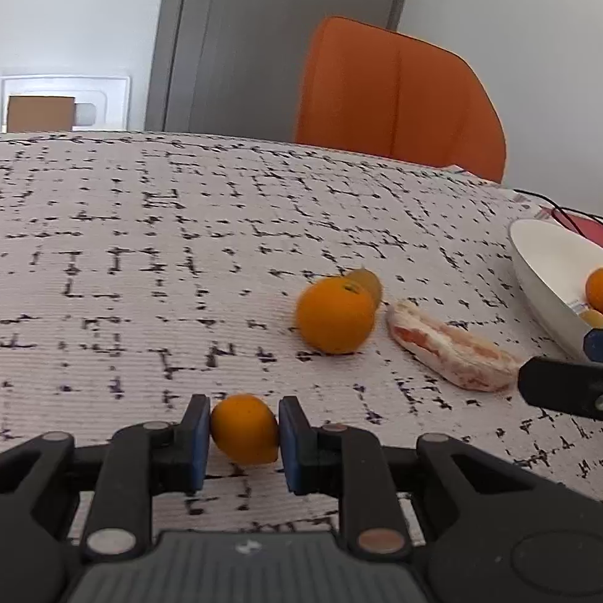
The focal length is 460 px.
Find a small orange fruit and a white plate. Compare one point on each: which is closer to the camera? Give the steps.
Small orange fruit: pixel (336, 310), depth ≈ 21.0 cm
White plate: pixel (555, 260), depth ≈ 34.7 cm
Compare the depths: 21.0 < 34.7
Answer: small orange fruit
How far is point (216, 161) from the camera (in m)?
0.394
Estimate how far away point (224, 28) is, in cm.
140.7
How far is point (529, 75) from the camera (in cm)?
96.8
